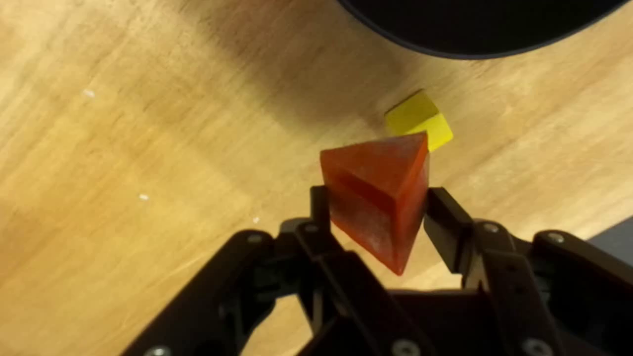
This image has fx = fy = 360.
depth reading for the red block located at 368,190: 136 millimetres
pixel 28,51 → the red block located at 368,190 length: 187 millimetres
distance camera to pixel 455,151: 248 millimetres
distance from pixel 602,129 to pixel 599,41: 66 millimetres
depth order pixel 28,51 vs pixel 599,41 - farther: Pixel 599,41
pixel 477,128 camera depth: 239 millimetres
